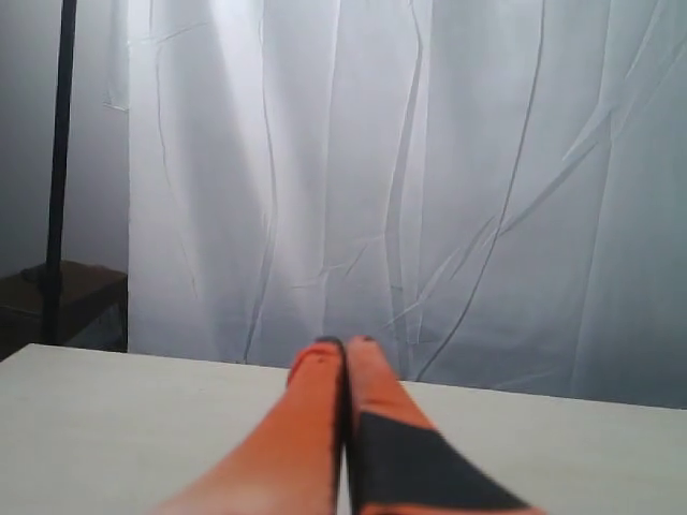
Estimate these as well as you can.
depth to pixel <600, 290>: 83 cm.
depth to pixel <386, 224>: 83 cm.
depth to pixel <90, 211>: 86 cm.
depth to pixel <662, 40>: 75 cm.
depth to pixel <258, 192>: 82 cm.
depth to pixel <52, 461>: 50 cm.
